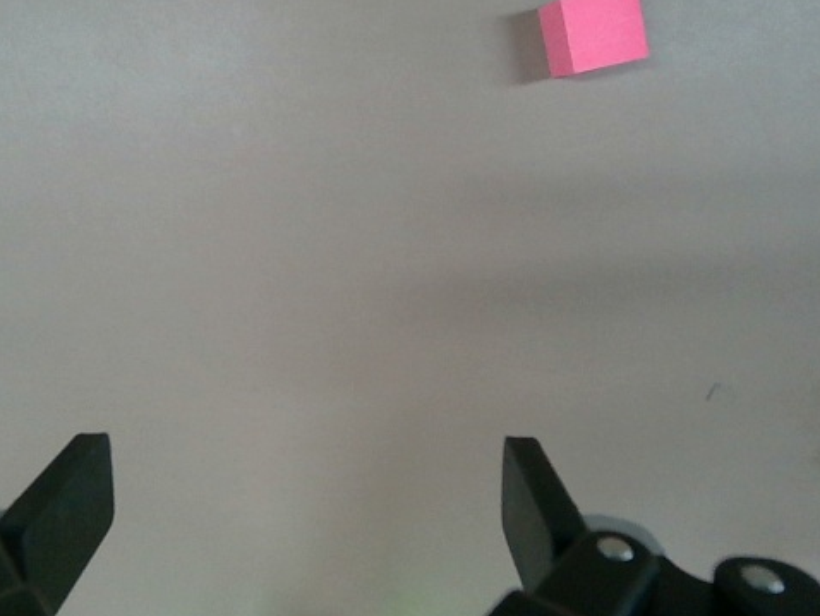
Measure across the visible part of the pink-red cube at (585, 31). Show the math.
Actual span: about 7.4 cm
Edge pixels: (544, 41), (641, 18)
Apparent span = sqrt((641 - 544)^2 + (41 - 18)^2) = 100 px
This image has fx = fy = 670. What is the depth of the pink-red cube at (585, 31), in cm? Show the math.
Depth = focal length * actual span / apparent span = 670 * 7.4 / 100 = 49.6 cm
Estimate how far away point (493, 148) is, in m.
0.58
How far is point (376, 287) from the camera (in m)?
0.60
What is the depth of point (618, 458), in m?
0.63
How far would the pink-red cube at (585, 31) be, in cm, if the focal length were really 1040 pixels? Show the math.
Depth = focal length * actual span / apparent span = 1040 * 7.4 / 100 = 77.0 cm
